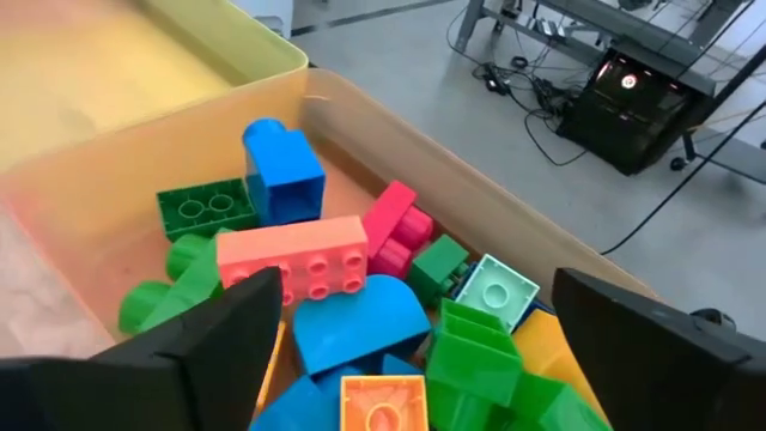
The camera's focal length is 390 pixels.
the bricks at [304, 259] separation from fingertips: 7.5 centimeters.
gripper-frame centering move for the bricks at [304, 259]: 4.6 centimeters left, then 2.1 centimeters down.
